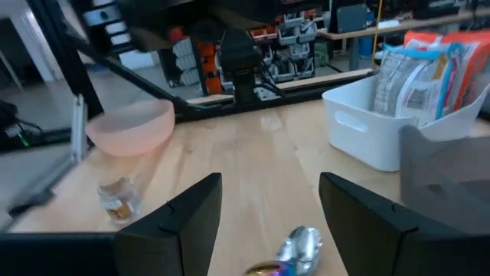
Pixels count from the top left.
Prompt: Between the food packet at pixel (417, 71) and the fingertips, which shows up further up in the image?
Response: The food packet at pixel (417, 71)

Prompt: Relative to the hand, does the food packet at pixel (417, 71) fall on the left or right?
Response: Right

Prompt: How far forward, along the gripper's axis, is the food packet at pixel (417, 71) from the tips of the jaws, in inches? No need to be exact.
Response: 10 inches

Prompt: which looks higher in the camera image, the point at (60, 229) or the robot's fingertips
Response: The robot's fingertips

